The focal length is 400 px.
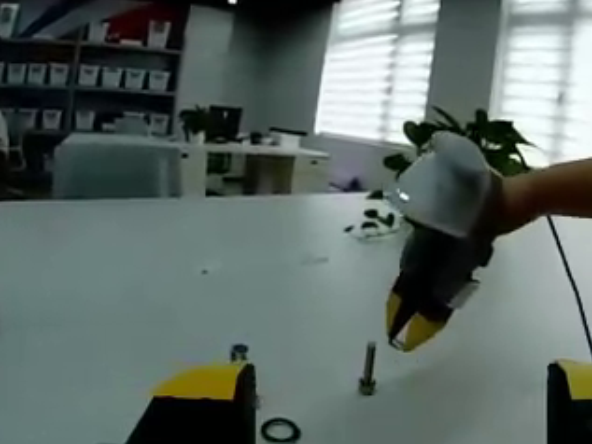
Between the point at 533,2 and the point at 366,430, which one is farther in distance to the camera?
the point at 533,2

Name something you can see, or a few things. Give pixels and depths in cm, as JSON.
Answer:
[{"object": "washers", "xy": [281, 433], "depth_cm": 32.5}]

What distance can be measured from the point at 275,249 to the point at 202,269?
0.658 feet

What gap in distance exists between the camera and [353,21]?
3956 mm

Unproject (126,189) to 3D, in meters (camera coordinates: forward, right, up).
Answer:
(1.274, -0.594, 0.101)

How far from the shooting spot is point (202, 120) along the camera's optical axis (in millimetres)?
3184

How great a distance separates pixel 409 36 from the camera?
3.285m

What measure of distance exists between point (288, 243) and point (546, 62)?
2.391 metres

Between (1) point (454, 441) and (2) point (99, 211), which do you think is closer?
(1) point (454, 441)

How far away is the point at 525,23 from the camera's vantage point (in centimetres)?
223.7

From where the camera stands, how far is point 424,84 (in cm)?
317.8

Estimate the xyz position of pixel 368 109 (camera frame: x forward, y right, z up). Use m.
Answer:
(3.793, 0.709, 1.134)

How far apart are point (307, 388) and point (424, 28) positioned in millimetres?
3535

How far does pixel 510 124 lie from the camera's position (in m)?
0.891

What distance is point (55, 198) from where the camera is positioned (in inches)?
41.98

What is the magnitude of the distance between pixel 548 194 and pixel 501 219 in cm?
5.2

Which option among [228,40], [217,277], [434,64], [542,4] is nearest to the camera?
[217,277]

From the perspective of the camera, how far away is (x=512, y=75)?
2388 mm
